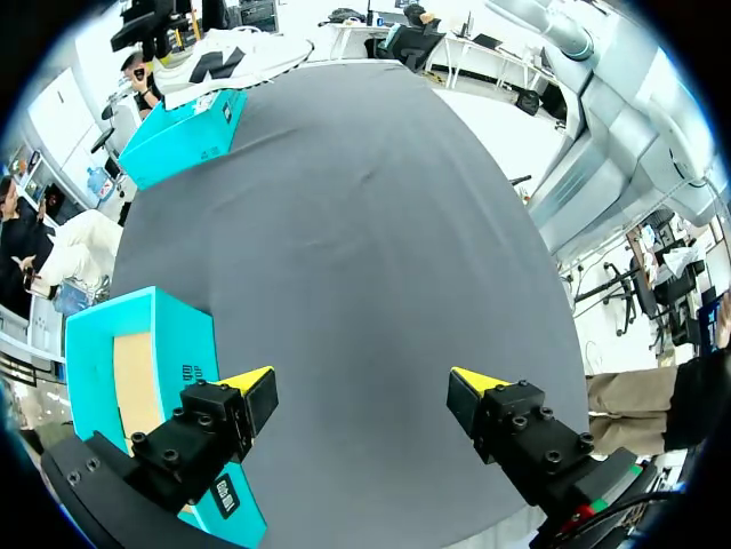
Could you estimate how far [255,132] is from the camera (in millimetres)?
492

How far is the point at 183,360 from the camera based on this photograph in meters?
0.217

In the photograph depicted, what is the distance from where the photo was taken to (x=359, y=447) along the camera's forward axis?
273mm

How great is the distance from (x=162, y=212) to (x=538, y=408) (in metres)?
0.651

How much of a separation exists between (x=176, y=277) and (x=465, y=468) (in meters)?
0.580

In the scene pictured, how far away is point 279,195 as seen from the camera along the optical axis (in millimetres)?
413

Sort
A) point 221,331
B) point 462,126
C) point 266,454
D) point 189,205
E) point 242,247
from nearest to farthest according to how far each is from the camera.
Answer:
1. point 266,454
2. point 221,331
3. point 242,247
4. point 189,205
5. point 462,126

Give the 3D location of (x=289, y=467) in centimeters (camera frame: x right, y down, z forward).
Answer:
(-10.4, 26.3, 25.3)

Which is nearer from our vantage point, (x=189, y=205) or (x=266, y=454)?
(x=266, y=454)

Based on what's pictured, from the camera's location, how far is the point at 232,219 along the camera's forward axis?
39.0 centimetres

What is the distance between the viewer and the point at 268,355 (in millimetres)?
312

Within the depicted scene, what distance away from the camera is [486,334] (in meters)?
0.339

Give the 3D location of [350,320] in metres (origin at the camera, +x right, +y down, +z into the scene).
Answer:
(-0.019, 0.057, 0.338)

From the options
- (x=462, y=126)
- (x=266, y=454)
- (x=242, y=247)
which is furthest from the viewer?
(x=462, y=126)

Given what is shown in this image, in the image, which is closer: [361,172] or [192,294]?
[192,294]

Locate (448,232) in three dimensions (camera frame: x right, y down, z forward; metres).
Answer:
(0.149, -0.084, 0.401)

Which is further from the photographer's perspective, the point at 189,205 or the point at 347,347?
the point at 189,205

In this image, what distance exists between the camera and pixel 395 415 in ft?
0.958

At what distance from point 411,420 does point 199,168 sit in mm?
675

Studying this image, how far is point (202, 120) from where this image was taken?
343 mm

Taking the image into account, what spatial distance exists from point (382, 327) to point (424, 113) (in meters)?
0.604

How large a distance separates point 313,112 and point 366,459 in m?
0.759

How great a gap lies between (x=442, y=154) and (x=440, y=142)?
0.054 m
